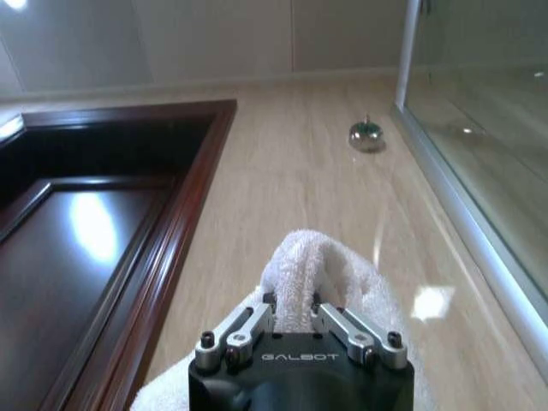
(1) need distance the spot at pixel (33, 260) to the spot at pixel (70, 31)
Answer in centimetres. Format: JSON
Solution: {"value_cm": 80.0}
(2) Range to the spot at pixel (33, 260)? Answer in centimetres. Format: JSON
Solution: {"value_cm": 72.0}
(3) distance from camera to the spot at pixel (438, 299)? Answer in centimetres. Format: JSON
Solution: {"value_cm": 42.8}
